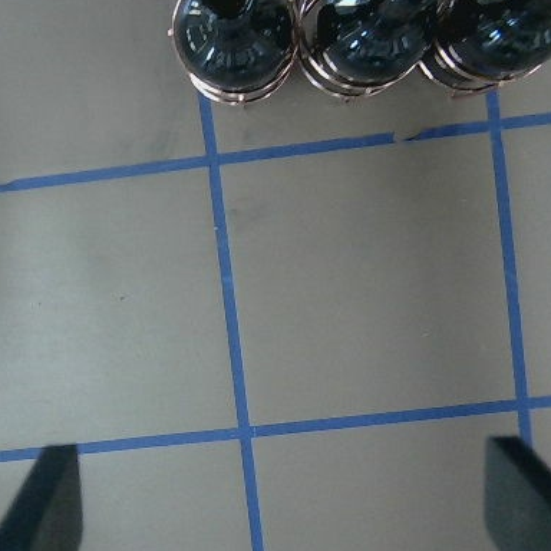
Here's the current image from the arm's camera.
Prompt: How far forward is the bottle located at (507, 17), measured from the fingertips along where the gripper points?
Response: 23.2 centimeters

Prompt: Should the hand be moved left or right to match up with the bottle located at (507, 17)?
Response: right

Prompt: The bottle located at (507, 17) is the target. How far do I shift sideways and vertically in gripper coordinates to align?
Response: 14.7 centimeters to the right, 14.8 centimeters up

